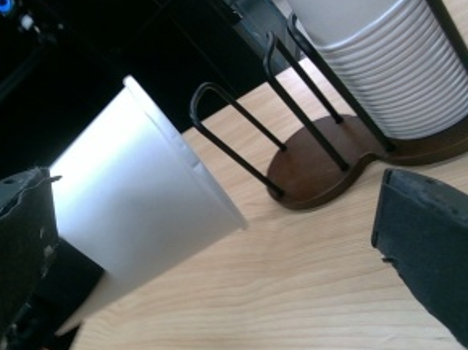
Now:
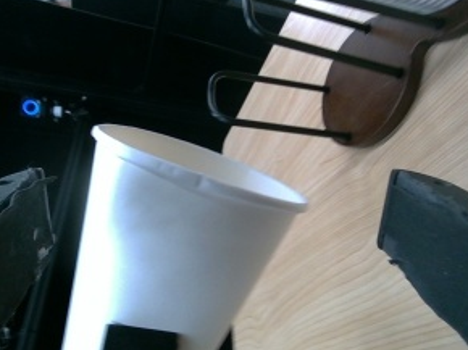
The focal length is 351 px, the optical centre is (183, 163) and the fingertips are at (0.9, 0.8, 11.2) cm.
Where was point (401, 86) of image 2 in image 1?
[340, 177]
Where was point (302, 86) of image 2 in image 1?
[266, 133]
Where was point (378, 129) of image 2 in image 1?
[306, 200]
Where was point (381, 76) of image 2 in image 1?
[331, 162]
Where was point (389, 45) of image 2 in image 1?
[348, 142]
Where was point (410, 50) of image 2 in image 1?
[360, 155]
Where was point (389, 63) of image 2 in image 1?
[342, 155]
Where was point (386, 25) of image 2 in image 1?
[354, 126]
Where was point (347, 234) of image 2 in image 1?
[238, 269]
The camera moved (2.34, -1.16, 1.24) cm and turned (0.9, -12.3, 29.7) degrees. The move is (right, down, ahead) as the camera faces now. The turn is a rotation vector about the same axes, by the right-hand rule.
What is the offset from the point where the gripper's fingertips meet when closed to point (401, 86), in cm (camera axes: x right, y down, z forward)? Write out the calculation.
In image 1: (340, 177)
Lens distortion: small
Without the rotation = (340, 177) rotated by (-0.9, 12.3, -29.7) degrees = (423, 74)
Disparity in x = 423 − 401 = 22 px
Pixels from centre = 423 − 183 = 240 px
Depth = (focal length × move right − pixels from centre × move ahead) ÷ disparity = (351 × 2.34 − 240 × 1.24) ÷ 22 = (821.34 − 297.6) ÷ 22 = 523.74 ÷ 22 = 23.8 cm
Right of the camera = (x − centre x) × depth ÷ focal length = (401 − 183) × 23.8 ÷ 351 = 14.8 cm
Down from the camera = (y − centre y) × depth ÷ focal length = (86 − 163) × 23.8 ÷ 351 = -5.2 cm
Offset = (right, down, depth) − fingertips = (14.8, -5.2, 23.8) − (0.9, 0.8, 11.2) = (13.9, -6.0, 12.6) cm
Between the fingers? no
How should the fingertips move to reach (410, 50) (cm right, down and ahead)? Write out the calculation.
In image 1: (360, 155)
Lens distortion: small
Without the rotation = (360, 155) rotated by (-0.9, 12.3, -29.7) degrees = (432, 40)
Disparity in x = 432 − 410 = 22 px
Pixels from centre = 432 − 183 = 249 px
Depth = (focal length × move right − pixels from centre × move ahead) ÷ disparity = (351 × 2.34 − 249 × 1.24) ÷ 22 = (821.34 − 308.76) ÷ 22 = 512.58 ÷ 22 = 23.3 cm
Right of the camera ≈ 15.2 cm
Down from the camera ≈ -7.6 cm
Offset = (right, down, depth) − fingertips = (15.2, -7.6, 23.3) − (0.9, 0.8, 11.2) = (14.3, -8.4, 12.1) cm
Between the fingers? no
